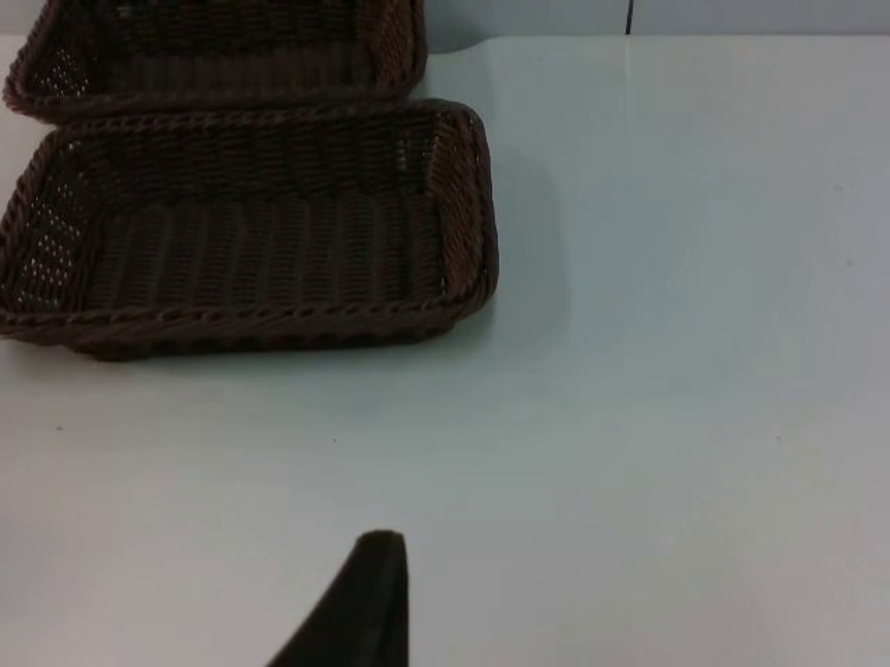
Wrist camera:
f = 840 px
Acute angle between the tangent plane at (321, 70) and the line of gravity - 88 degrees
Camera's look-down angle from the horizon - 48 degrees
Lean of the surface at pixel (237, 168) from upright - 15 degrees
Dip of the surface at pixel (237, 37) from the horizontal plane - 77 degrees
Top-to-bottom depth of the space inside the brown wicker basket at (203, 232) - 2 inches
